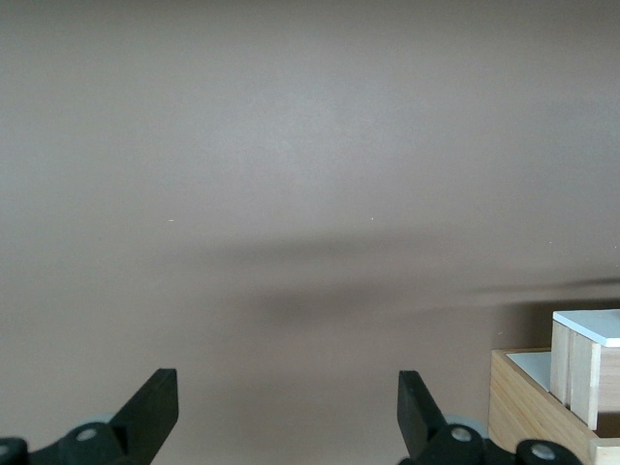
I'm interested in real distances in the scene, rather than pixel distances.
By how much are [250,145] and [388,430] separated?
0.472 m

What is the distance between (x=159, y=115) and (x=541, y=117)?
0.508 meters

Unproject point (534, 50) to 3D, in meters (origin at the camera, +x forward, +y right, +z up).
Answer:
(0.484, 0.288, 0.242)

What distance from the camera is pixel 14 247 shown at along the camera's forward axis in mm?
522

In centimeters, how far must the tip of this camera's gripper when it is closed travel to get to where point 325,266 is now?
36.9

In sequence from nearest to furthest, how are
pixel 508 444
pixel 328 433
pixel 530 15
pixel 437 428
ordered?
pixel 437 428
pixel 530 15
pixel 508 444
pixel 328 433

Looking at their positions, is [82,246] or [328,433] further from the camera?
[328,433]

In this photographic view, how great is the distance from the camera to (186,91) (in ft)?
1.601

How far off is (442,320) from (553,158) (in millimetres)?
271

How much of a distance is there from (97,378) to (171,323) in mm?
147

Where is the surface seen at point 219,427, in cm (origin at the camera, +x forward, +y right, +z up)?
(57.1, -14.3, -29.3)

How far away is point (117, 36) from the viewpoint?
0.475 m

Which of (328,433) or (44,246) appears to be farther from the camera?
(328,433)

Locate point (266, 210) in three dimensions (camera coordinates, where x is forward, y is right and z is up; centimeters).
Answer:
(51.6, -6.3, 3.6)

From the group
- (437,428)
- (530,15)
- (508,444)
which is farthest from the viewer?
(508,444)

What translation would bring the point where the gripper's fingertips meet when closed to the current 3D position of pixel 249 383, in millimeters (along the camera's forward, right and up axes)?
(396, -85, -157)

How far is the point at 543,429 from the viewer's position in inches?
17.16

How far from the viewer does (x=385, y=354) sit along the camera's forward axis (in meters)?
0.555

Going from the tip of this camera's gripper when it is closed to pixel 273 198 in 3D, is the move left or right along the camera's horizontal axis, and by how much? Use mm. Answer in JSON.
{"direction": "left", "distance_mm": 43}

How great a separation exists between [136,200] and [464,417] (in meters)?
0.581

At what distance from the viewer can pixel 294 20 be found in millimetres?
474

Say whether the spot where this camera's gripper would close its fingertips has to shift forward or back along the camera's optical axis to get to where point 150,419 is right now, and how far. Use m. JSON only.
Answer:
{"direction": "back", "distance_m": 0.038}

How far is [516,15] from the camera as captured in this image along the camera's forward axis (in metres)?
0.477

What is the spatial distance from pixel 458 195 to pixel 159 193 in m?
0.410

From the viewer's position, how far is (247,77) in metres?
0.486

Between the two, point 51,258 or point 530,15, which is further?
point 51,258

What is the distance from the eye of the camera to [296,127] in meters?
0.497
